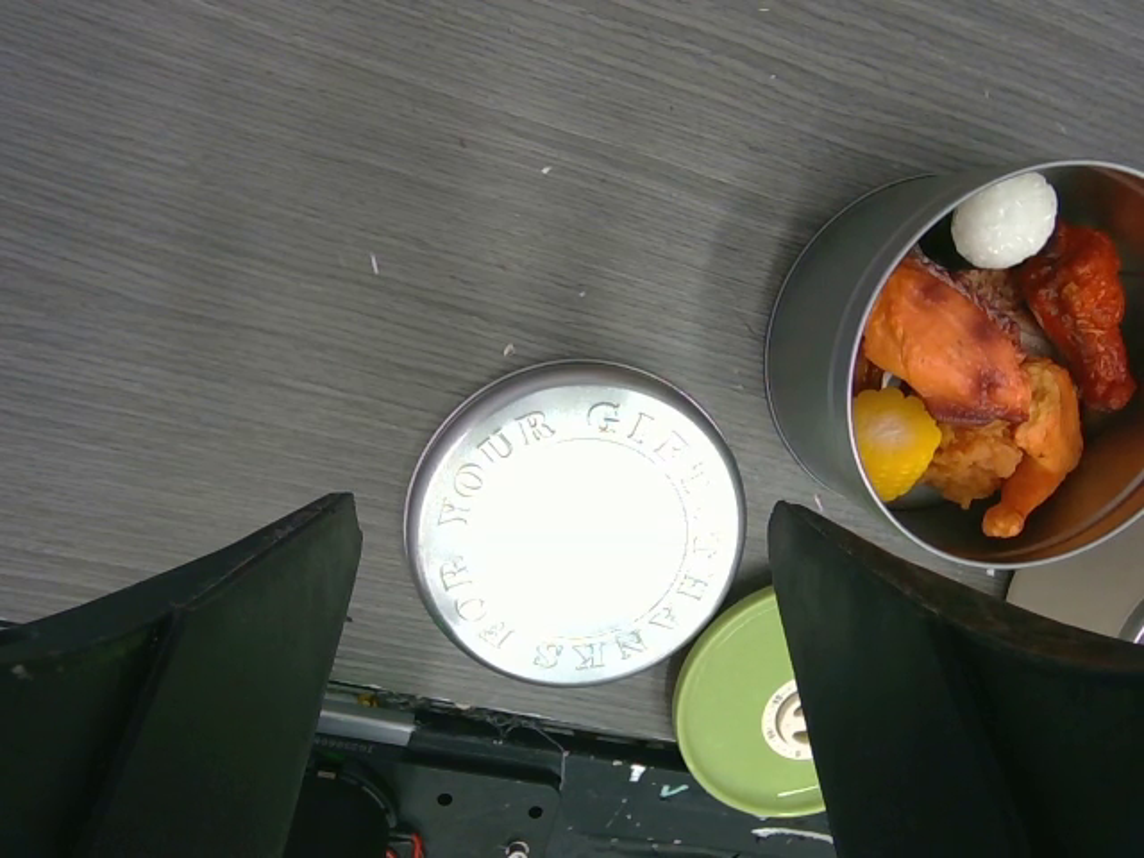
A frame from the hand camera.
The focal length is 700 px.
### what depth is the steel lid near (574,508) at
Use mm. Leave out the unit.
264

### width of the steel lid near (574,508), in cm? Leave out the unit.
13.0

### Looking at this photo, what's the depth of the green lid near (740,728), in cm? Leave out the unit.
30.2

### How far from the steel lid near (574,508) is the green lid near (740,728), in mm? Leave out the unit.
129

